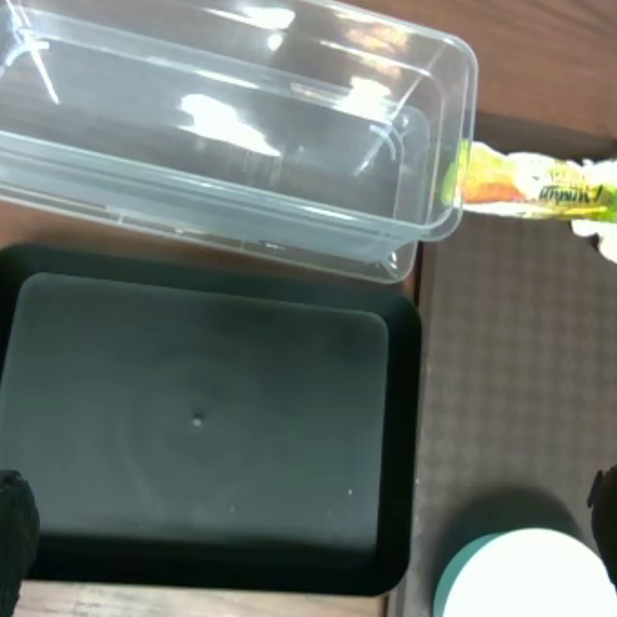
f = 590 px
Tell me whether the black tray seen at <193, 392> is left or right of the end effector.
left
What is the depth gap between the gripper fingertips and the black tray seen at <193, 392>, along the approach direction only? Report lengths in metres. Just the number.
0.245
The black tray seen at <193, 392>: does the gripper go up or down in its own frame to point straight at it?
down
